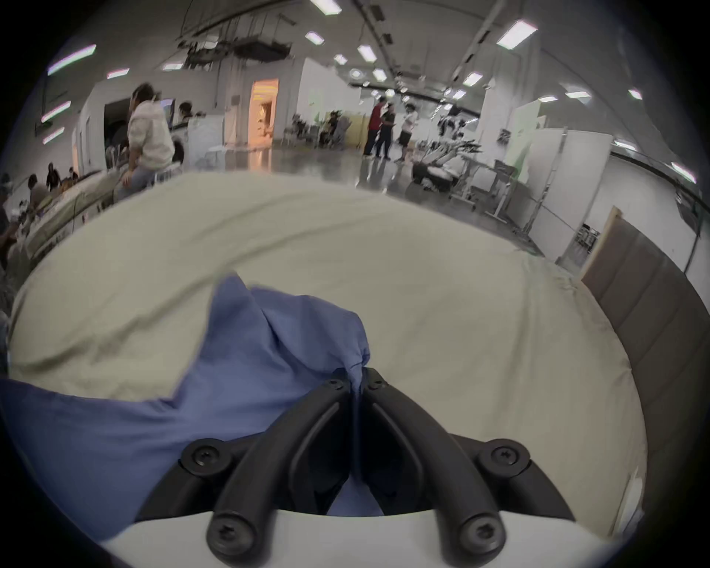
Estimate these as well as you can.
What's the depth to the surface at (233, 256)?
29.6 cm

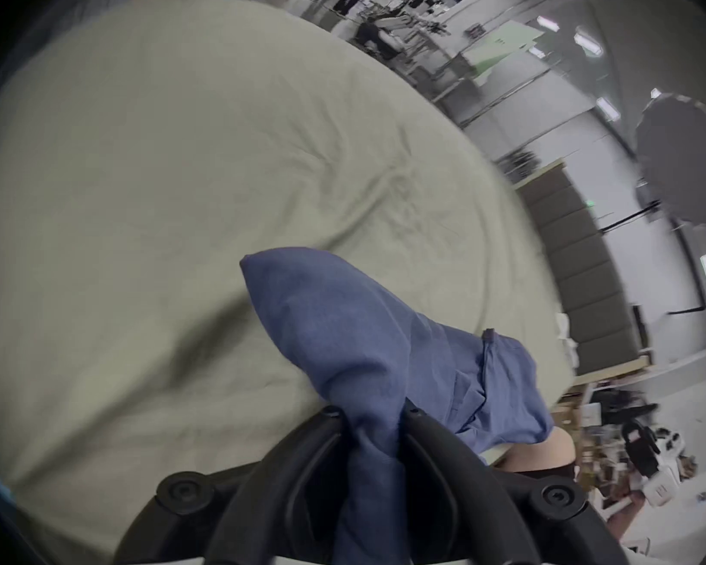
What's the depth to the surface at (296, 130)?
25.6 cm

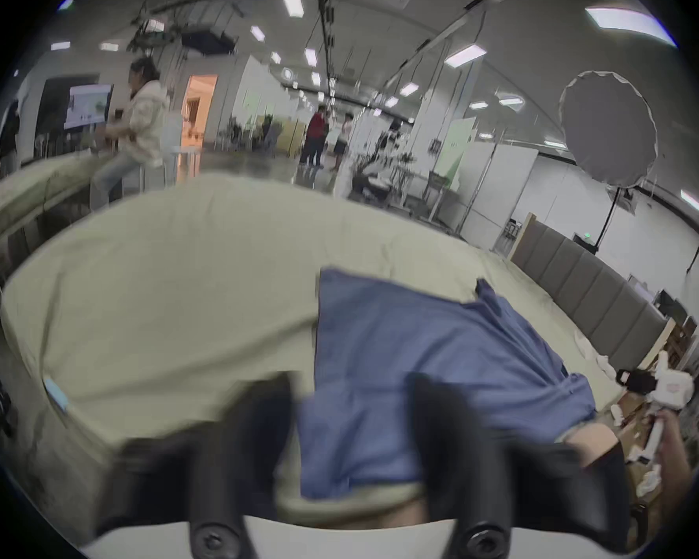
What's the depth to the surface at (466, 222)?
330.1 cm

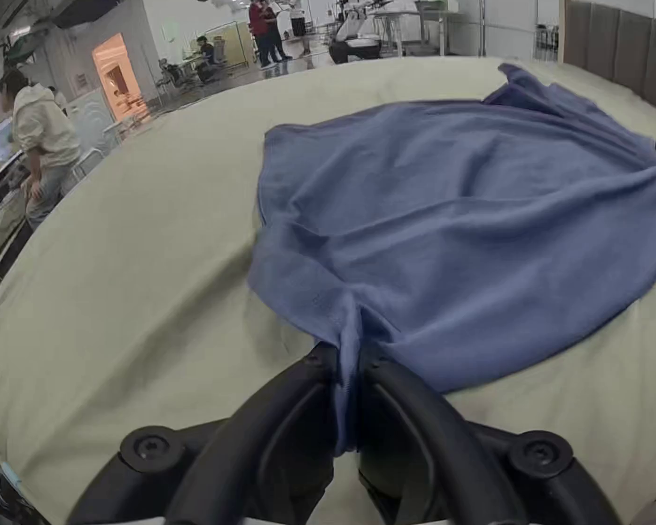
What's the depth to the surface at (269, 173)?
26.7 cm

